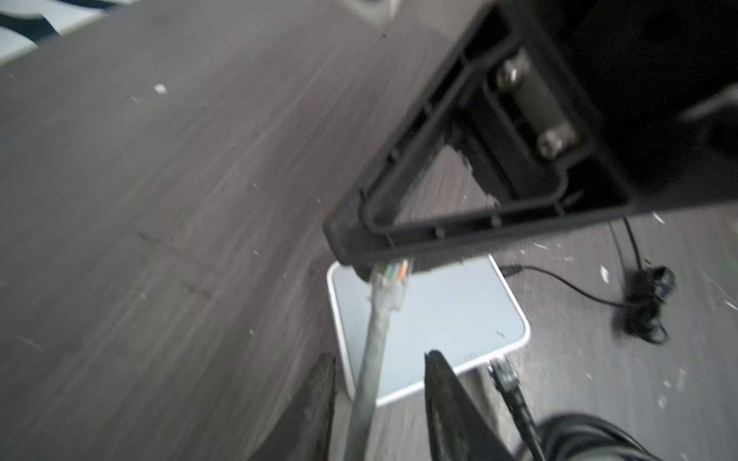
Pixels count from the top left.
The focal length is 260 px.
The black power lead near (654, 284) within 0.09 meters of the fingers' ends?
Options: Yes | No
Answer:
No
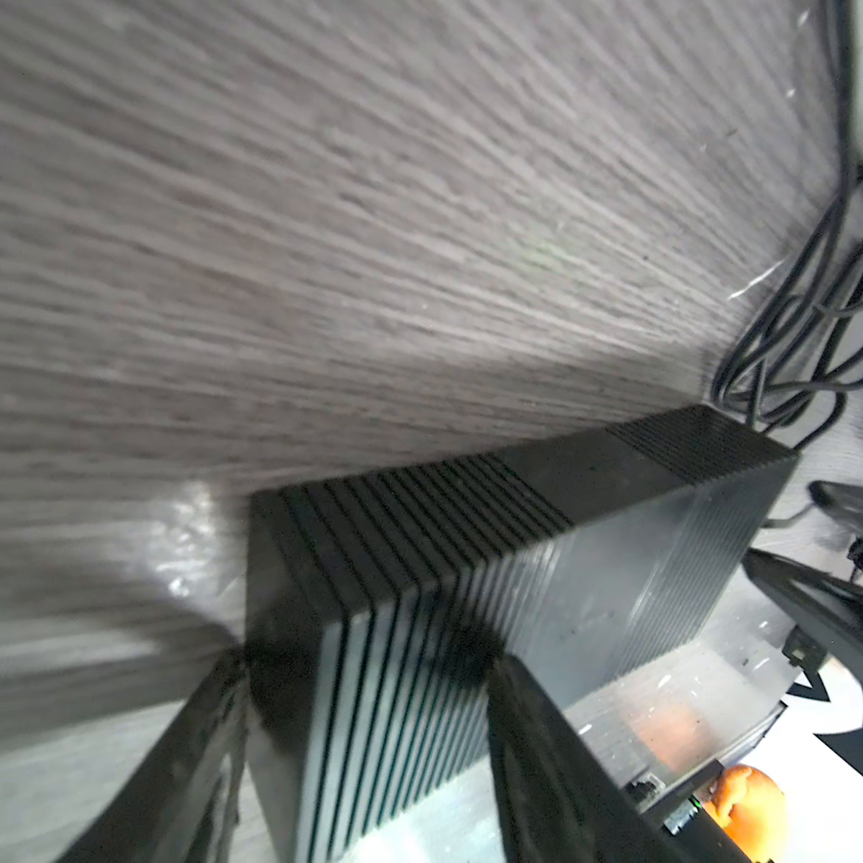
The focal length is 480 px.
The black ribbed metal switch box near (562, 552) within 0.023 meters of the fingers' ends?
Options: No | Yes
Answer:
No
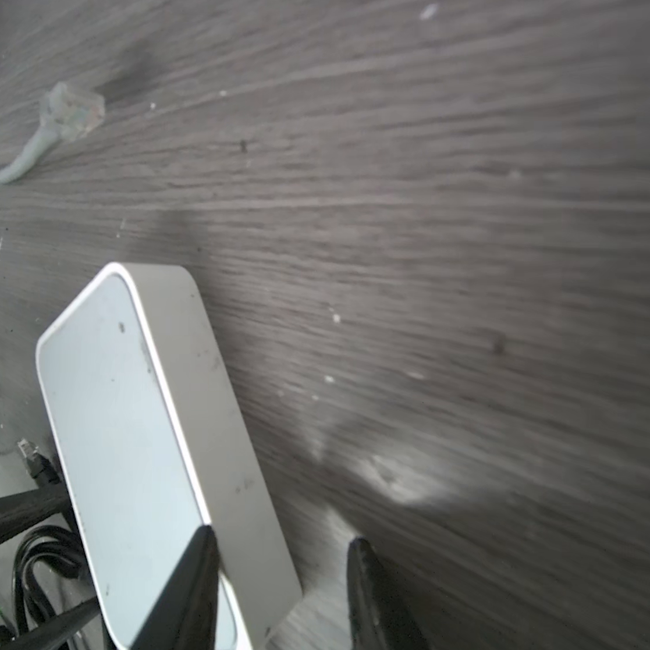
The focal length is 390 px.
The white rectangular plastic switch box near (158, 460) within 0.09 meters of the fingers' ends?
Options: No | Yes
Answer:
Yes
